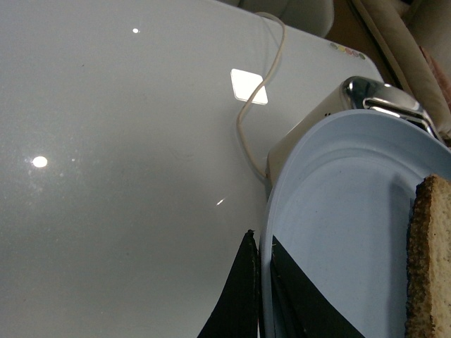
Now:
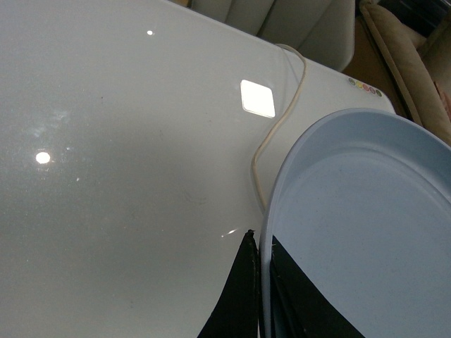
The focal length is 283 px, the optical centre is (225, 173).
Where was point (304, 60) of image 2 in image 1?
[284, 26]
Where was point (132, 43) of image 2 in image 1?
[109, 14]
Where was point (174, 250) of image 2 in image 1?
[165, 202]
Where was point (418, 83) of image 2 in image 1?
[403, 48]
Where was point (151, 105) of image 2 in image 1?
[132, 72]
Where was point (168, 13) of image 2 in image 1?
out of view
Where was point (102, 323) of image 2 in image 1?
[100, 268]
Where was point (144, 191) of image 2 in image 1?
[131, 150]
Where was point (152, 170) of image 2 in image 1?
[138, 131]
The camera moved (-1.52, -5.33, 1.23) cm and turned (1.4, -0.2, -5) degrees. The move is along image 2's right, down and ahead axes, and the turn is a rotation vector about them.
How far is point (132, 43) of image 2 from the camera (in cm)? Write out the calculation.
Match in image 1: (109, 14)
Lens distortion: small
Corrected for the turn = (109, 14) rotated by (-1.4, 0.2, 5) degrees = (126, 14)
Disparity in y = 14 − 43 = -29 px
Pixels from centre = 14 − 173 = -159 px
Depth = (focal length × move down − pixels from centre × move ahead) ÷ disparity = (283 × (-5.33) − (-159) × 1.23) ÷ (-29) = (-1508.39 − (-195.57)) ÷ (-29) = -1312.82 ÷ (-29) = 45.3 cm
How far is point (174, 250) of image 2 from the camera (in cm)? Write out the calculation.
Match in image 1: (165, 202)
Lens distortion: small
Corrected for the turn = (165, 202) rotated by (-1.4, 0.2, 5) degrees = (163, 204)
Disparity in y = 204 − 250 = -46 px
Pixels from centre = 204 − 173 = 31 px
Depth = (focal length × move down − pixels from centre × move ahead) ÷ disparity = (283 × (-5.33) − 31 × 1.23) ÷ (-46) = (-1508.39 − 38.13) ÷ (-46) = -1546.52 ÷ (-46) = 33.6 cm
